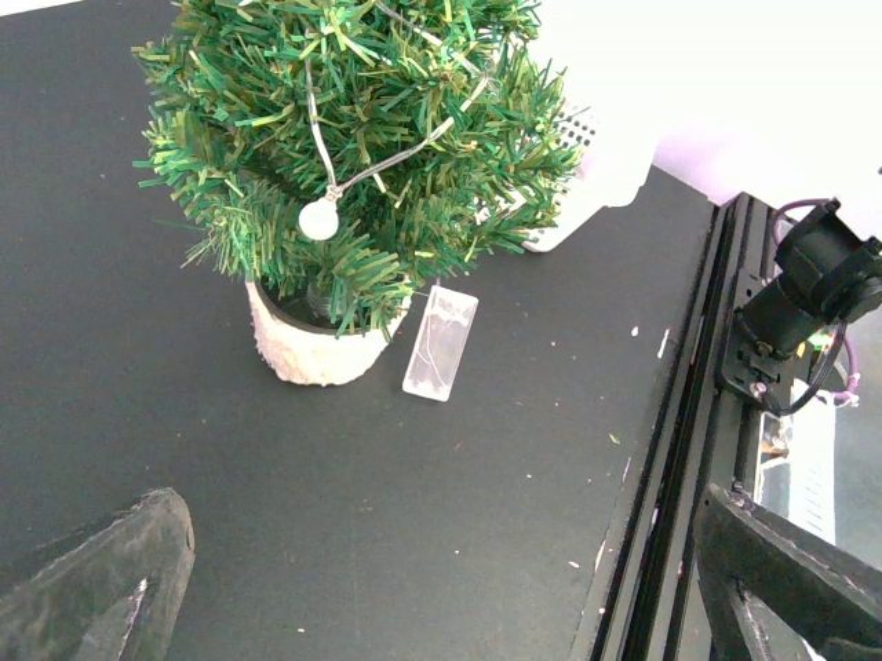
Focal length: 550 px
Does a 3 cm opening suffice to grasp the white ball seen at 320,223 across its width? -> Yes.
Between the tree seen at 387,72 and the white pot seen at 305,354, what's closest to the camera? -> It looks like the tree is nearer.
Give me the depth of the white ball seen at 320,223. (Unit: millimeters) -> I'd estimate 212 mm.
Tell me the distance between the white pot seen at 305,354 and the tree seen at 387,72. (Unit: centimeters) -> Around 19.0 cm, point to point.
